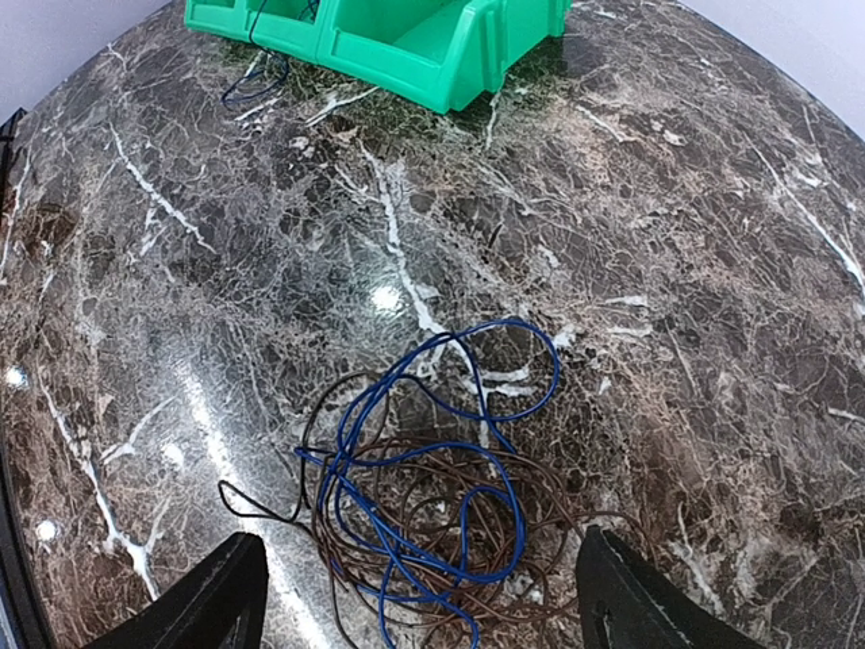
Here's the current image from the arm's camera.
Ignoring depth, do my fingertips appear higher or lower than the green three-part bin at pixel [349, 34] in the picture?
Lower
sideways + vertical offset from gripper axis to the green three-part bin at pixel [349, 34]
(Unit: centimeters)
5.1 cm left, 15.1 cm up
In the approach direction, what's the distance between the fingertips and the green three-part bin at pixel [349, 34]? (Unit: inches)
Approx. 10.8 in
